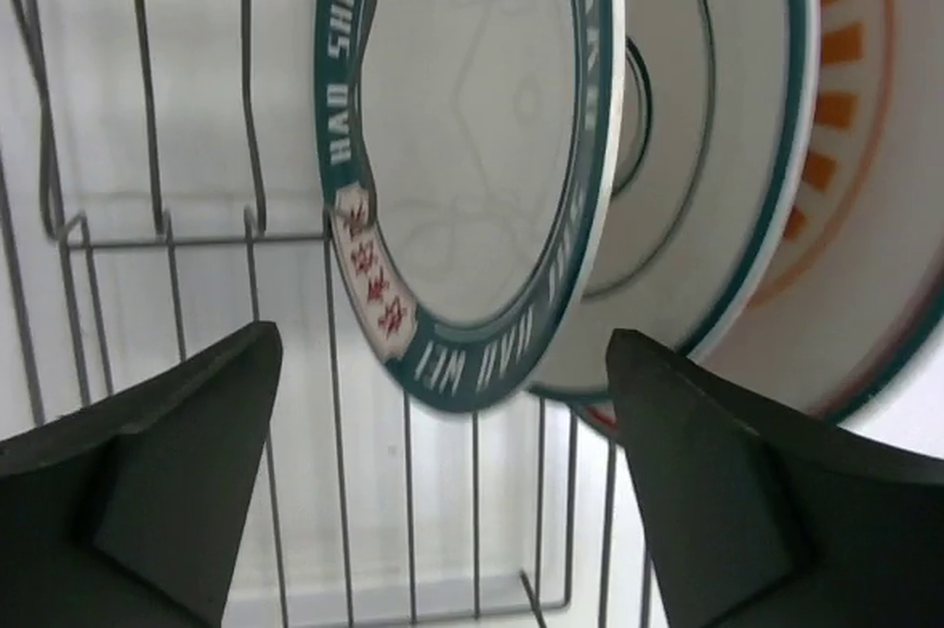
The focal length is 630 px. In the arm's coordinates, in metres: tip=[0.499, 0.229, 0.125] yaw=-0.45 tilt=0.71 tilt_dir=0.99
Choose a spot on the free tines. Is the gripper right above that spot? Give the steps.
Free tines: pixel (149, 101)
Going straight down, the gripper lands at: (408, 253)
Gap right in the image: about -0.105 m
Gap up in the image: about 0.066 m
Image right, in the arm's axes = (cos(yaw), sin(yaw)) = (cos(-0.45), sin(-0.45)) = (0.900, -0.435)
Image up, in the arm's axes = (-sin(yaw), cos(yaw)) = (0.435, 0.900)
Move = gap right * image right + gap up * image up = -0.105 * (0.900, -0.435) + 0.066 * (0.435, 0.900) = (-0.066, 0.105) m
Target = tip + move = (0.499, 0.229) + (-0.066, 0.105) = (0.433, 0.334) m
Length of the move = sqrt((-0.066)^2 + 0.105^2) = 0.124 m
Lined up (within 0.02 m)? 0.124 >= 0.02, so no
